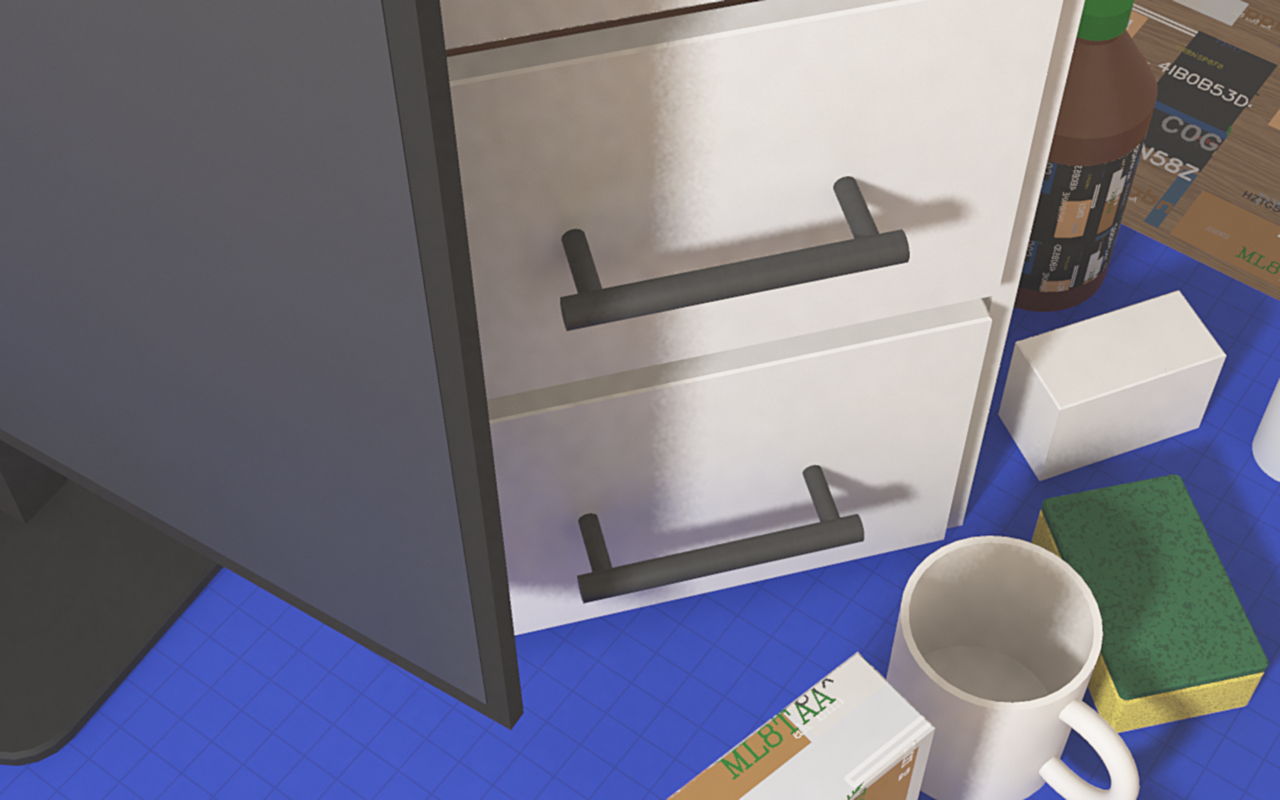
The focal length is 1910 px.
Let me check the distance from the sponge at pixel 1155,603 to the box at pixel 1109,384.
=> Approximately 99 mm
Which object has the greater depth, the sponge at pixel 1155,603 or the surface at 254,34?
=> The sponge at pixel 1155,603
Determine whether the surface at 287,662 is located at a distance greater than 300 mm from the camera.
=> Yes
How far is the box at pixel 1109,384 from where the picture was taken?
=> Approximately 815 mm
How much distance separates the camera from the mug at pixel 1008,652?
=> Approximately 792 mm
